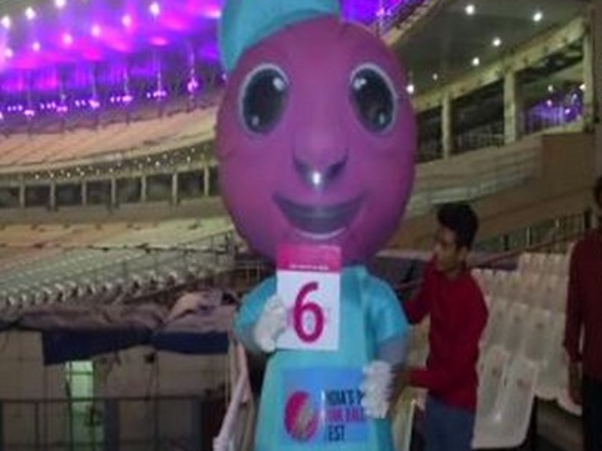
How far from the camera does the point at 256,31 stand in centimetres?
390

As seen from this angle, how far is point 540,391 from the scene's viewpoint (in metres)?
5.32

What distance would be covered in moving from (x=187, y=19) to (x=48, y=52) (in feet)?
46.5

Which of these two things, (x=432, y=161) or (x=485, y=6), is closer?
(x=485, y=6)

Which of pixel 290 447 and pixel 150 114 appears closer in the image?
pixel 290 447

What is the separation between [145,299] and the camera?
1698cm

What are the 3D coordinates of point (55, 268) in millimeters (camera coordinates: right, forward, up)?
(-6800, 26427, -1193)

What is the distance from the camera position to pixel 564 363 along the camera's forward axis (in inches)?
221

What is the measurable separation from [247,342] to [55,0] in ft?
141

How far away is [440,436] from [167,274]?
649 inches

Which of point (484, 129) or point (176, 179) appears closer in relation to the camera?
point (484, 129)

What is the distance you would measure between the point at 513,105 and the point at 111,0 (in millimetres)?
23302

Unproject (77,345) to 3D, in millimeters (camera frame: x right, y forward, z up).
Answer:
(-2346, 9998, -1260)

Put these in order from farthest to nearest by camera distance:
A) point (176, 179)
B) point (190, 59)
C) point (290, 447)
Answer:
1. point (190, 59)
2. point (176, 179)
3. point (290, 447)

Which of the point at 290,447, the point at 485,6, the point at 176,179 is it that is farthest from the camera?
the point at 176,179

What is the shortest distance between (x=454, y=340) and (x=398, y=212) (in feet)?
1.80

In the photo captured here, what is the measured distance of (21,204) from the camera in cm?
4277

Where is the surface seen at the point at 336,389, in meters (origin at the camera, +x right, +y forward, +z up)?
(0.13, 3.45, -0.60)

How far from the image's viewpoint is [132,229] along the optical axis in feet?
112

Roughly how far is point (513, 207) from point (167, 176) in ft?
66.5

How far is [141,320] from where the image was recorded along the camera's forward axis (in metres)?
10.6

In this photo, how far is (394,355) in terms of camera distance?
11.7 ft

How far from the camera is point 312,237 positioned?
352cm
